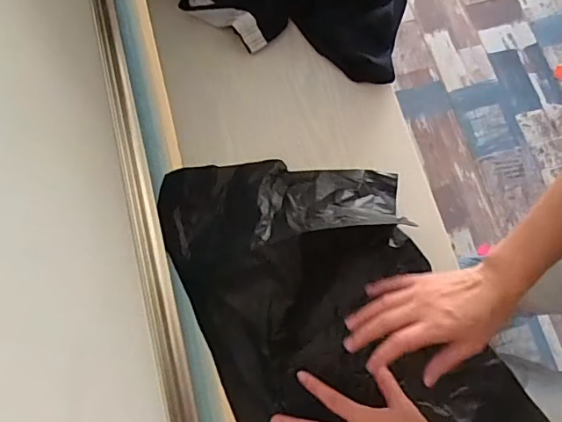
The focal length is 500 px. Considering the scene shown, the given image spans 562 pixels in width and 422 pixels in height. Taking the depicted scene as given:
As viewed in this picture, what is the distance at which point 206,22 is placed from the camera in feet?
2.14

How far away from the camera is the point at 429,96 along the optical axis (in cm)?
135.6

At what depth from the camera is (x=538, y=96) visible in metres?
1.33

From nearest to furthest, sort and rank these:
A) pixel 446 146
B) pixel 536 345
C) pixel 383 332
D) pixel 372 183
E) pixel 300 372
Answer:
pixel 383 332 < pixel 300 372 < pixel 372 183 < pixel 536 345 < pixel 446 146

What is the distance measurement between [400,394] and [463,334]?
0.11m

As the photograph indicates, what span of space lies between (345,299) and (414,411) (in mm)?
139

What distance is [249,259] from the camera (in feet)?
1.77

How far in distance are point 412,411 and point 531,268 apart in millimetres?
195

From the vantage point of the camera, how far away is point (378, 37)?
62.2 centimetres

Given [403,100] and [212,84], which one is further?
[403,100]

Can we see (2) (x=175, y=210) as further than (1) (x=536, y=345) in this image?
No

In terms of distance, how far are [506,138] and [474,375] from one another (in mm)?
958

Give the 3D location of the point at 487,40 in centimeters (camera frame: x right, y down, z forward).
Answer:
(61.6, -50.6, 138.7)

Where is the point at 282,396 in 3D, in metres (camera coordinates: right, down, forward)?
(0.004, 0.201, 0.566)

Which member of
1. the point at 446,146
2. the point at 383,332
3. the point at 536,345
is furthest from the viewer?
the point at 446,146

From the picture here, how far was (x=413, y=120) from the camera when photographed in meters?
1.33

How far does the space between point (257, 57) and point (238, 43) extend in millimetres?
33

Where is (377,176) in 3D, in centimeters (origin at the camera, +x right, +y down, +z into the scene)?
(12.1, -4.4, 60.7)

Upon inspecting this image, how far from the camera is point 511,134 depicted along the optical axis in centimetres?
132.8

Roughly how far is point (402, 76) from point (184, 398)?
1.11 m

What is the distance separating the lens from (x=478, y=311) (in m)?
0.47

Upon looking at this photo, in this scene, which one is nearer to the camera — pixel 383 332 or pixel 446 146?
pixel 383 332

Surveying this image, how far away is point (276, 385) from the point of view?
0.57 meters
